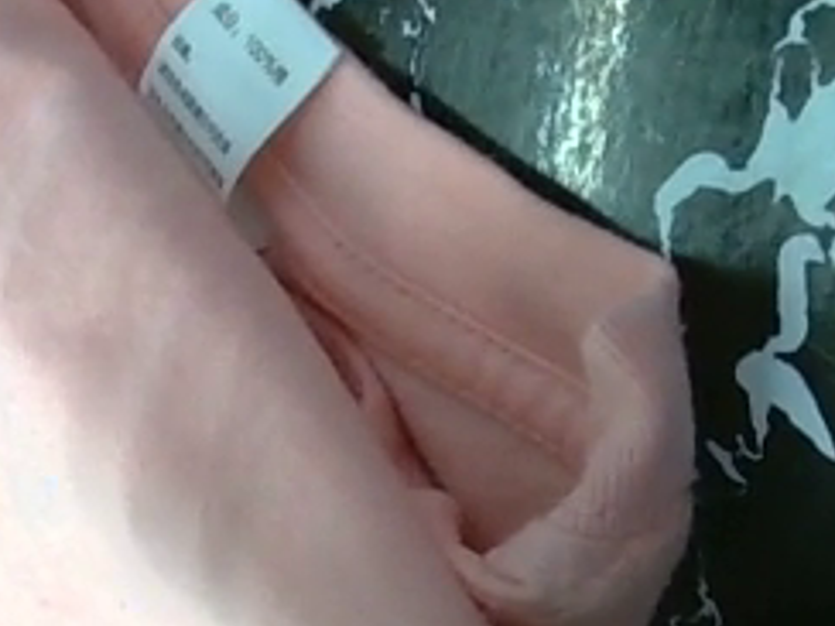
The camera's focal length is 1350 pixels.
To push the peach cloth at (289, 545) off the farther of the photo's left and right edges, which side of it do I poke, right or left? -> left
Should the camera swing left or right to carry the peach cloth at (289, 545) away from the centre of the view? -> right
